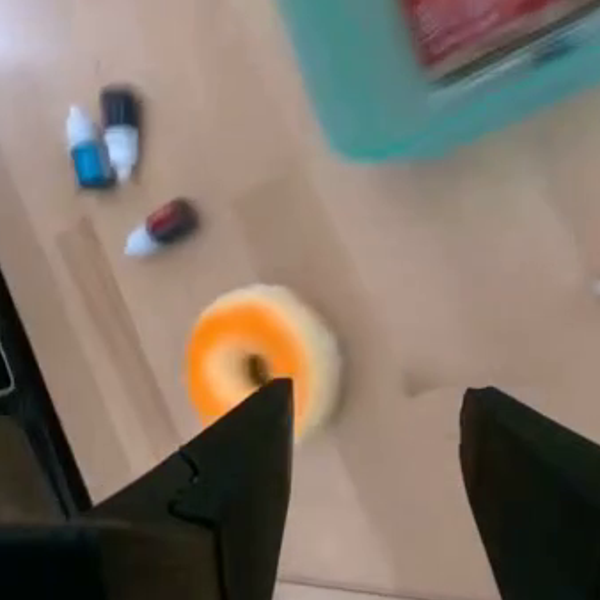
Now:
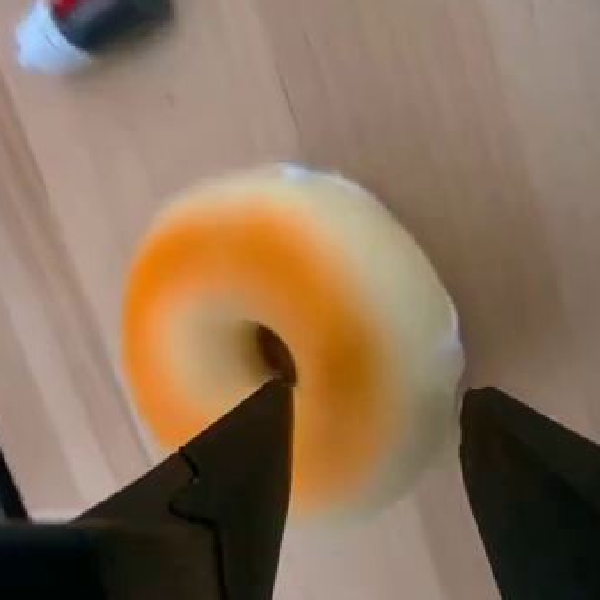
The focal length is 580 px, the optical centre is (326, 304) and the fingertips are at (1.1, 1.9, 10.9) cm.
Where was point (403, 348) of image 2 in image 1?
[318, 359]
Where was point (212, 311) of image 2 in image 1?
[228, 344]
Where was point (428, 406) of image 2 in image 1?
[330, 383]
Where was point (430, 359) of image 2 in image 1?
[328, 362]
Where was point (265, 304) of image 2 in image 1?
[257, 345]
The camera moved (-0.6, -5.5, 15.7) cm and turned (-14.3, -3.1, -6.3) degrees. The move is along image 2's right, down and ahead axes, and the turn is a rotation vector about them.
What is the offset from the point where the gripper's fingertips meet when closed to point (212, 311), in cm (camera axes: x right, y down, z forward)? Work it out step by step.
Same point in image 1: (228, 344)
Lens distortion: small
Without the rotation = (228, 344) rotated by (14.3, 3.1, 6.3) degrees = (263, 189)
Parallax in y = 189 - 311 = -122 px
Pixels from centre = 189 - 304 = -115 px
Depth = (focal length × move down - pixels from centre × move ahead) / parallax = (580 × (-5.5) - (-115) × 15.7) / (-122) = (-3190 - (-1805.5)) / (-122) = -1384.5 / (-122) = 11.3 cm
Right of the camera = (x - centre x) × depth / focal length = (212 - 326) × 11.3 / 580 = -2.2 cm
Down from the camera = (y - centre y) × depth / focal length = (311 - 304) × 11.3 / 580 = 0.1 cm
From the fingertips = (right, down, depth) - fingertips = (-2.2, 0.1, 11.3) - (1.1, 1.9, 10.9) = (-3.3, -1.8, 0.4) cm
Between the fingers? maybe
